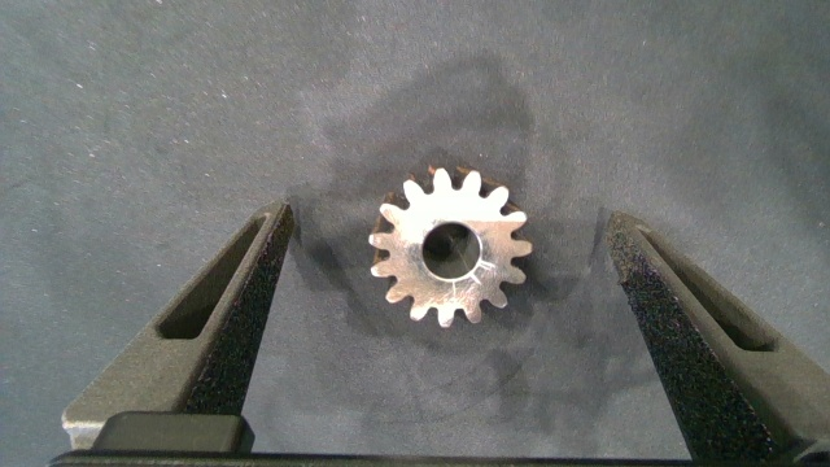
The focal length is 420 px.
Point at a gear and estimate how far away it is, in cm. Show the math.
Location: (450, 245)
Opposite edges: (437, 170), (459, 307)
Span in the image = √((459 - 437)² + (307 - 170)²) = 139 px
Real span ≈ 3.9 cm
Distance = focal length · real span / span in the image = 420 · 3.9 / 139 = 11.8 cm
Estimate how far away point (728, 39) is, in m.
0.123
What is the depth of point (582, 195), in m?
0.131
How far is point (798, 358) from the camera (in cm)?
7.5
